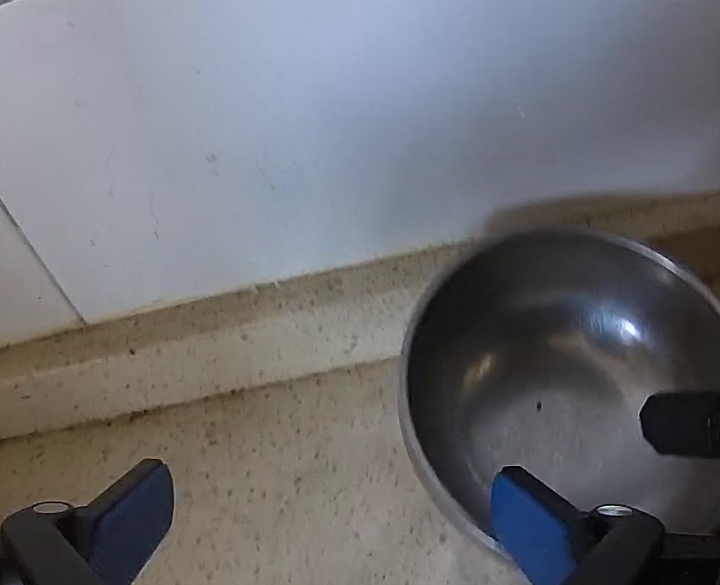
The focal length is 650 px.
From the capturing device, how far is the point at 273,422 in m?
0.242

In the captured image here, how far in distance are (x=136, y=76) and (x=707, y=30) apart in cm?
16.8

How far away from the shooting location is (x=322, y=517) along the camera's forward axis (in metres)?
0.221

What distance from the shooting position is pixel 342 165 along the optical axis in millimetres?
190

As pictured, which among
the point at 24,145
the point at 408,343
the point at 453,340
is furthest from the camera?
the point at 453,340

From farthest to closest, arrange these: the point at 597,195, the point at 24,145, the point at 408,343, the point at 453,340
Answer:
the point at 597,195 → the point at 453,340 → the point at 408,343 → the point at 24,145

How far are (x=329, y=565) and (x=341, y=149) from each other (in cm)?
13.8

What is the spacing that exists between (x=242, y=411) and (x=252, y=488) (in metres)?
0.032

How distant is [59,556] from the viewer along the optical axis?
0.083 meters

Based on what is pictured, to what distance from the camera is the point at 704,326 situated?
7.59 inches

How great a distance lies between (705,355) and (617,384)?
0.034 meters

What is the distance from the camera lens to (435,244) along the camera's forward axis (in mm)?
229

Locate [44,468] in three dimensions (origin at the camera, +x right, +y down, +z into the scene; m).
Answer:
(-0.126, 0.070, 0.233)

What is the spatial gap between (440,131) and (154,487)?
0.412 ft

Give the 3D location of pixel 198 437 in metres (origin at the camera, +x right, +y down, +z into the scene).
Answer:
(-0.061, 0.055, 0.239)

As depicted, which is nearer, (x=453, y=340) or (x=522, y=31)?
(x=522, y=31)

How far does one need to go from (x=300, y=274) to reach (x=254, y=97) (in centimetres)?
7.7

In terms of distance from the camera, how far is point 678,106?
0.650ft

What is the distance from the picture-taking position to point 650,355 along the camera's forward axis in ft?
0.682

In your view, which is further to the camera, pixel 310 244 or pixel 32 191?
pixel 310 244

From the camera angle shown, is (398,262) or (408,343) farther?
(398,262)

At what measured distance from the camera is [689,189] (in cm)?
23.8

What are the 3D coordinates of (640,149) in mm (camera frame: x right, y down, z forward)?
(99, -51, 213)
